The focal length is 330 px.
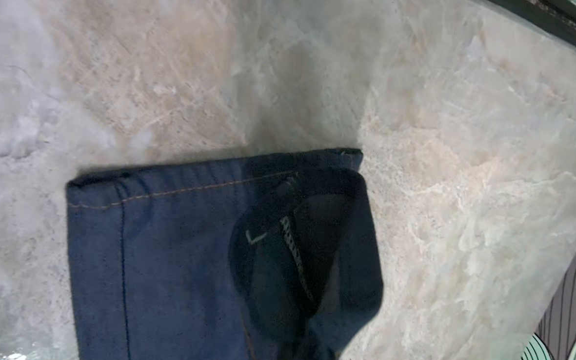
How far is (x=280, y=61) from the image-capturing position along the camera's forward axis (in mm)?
167

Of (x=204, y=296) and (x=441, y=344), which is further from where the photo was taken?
(x=441, y=344)

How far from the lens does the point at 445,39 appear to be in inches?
8.33

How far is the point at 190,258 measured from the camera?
0.601ft

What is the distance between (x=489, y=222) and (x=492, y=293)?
12.7cm

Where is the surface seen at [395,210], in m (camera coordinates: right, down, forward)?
(0.085, 0.022, 0.255)

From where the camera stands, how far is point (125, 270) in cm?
17.1

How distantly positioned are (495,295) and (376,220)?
278mm

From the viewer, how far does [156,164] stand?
159 millimetres

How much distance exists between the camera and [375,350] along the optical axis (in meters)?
0.321

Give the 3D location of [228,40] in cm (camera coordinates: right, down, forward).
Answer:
(-2.7, -6.1, 15.2)

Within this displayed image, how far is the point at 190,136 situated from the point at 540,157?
353 millimetres

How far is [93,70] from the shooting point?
134 millimetres

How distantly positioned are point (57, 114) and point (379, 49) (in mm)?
164

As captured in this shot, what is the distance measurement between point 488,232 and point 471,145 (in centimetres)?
12.3

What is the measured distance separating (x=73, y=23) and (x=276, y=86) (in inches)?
3.46

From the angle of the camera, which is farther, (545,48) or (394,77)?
(545,48)

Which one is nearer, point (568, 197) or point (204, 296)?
point (204, 296)

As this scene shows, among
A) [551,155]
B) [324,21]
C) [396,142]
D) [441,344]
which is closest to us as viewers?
[324,21]

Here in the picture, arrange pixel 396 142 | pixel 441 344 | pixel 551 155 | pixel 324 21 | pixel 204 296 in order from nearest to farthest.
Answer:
pixel 324 21
pixel 204 296
pixel 396 142
pixel 551 155
pixel 441 344

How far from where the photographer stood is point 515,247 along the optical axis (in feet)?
1.264

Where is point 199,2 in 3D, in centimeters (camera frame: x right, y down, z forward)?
(-3.8, -7.1, 14.1)

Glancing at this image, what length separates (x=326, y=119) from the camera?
7.61 inches
